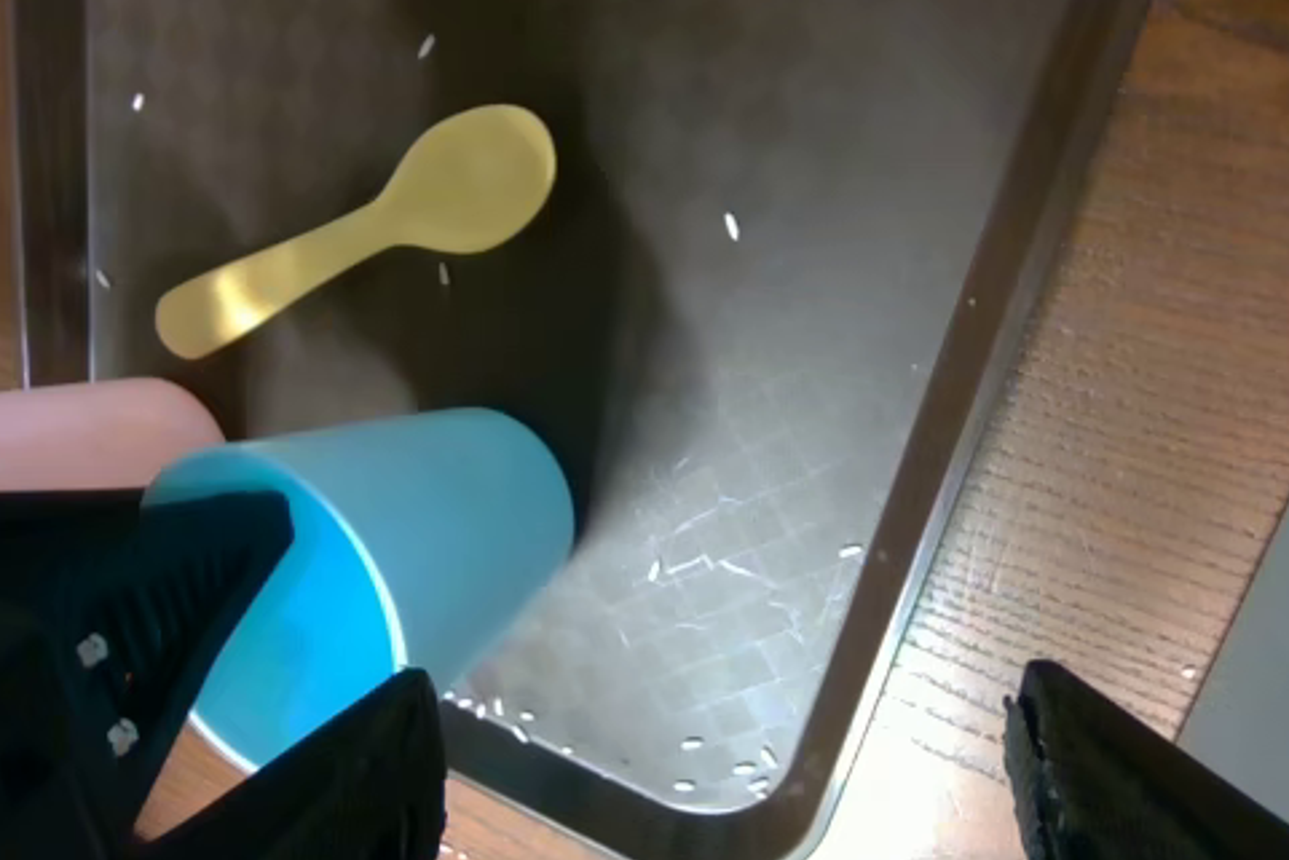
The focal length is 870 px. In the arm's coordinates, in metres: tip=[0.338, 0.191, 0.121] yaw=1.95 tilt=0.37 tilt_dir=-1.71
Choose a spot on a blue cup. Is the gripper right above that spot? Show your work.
Blue cup: at (430, 494)
Where the gripper would land: (882, 442)
Error right in the image ≈ -0.092 m
Error up in the image ≈ -0.007 m
Image right, in the arm's axes = (cos(yaw), sin(yaw)) = (cos(1.95), sin(1.95)) = (-0.370, 0.929)
Image up, in the arm's axes = (-sin(yaw), cos(yaw)) = (-0.929, -0.370)
Move = error right × image right + error up × image up = -0.092 × (-0.370, 0.929) + (-0.007) × (-0.929, -0.370) = (0.041, -0.083) m
Target = tip + move = (0.338, 0.191) + (0.041, -0.083) = (0.379, 0.108) m
Distance to move = √(0.041² + (-0.083)²) = 0.093 m
Lined up (within 0.02 m)? 0.093 ≥ 0.02, so no
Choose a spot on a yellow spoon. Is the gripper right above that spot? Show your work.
Yellow spoon: at (464, 194)
Where the gripper would land: (882, 442)
Error right in the image ≈ -0.108 m
Error up in the image ≈ 0.059 m
Image right, in the arm's axes = (cos(yaw), sin(yaw)) = (cos(1.95), sin(1.95)) = (-0.370, 0.929)
Image up, in the arm's axes = (-sin(yaw), cos(yaw)) = (-0.929, -0.370)
Move = error right × image right + error up × image up = -0.108 × (-0.370, 0.929) + 0.059 × (-0.929, -0.370) = (-0.015, -0.122) m
Target = tip + move = (0.338, 0.191) + (-0.015, -0.122) = (0.323, 0.069) m
Distance to move = √((-0.015)² + (-0.122)²) = 0.123 m
Lined up (within 0.02 m)? 0.123 ≥ 0.02, so no
